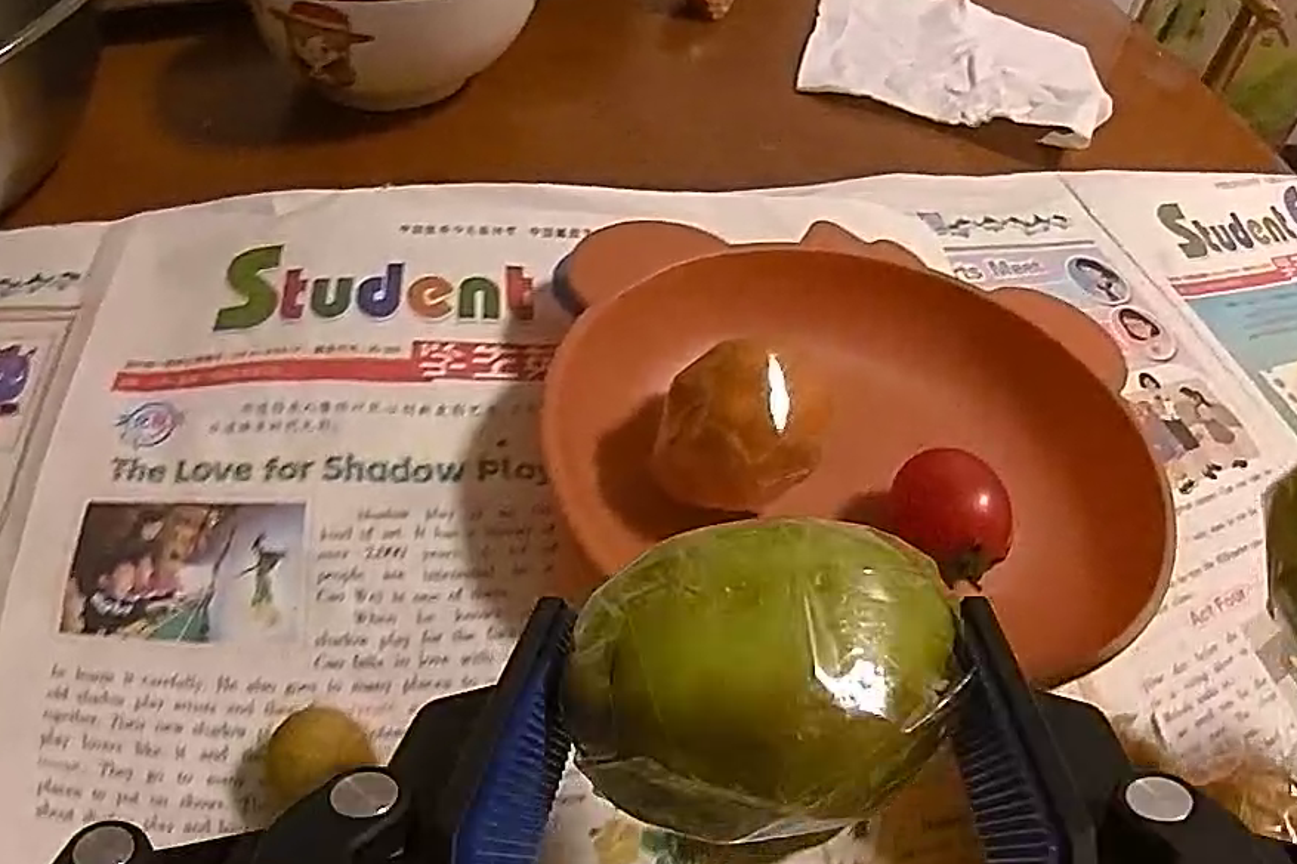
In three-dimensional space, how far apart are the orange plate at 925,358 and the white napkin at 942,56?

9.2 inches

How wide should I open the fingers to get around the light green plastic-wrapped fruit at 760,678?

1.8 inches

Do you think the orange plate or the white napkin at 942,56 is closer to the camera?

The orange plate

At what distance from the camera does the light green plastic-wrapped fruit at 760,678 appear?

3.7 inches

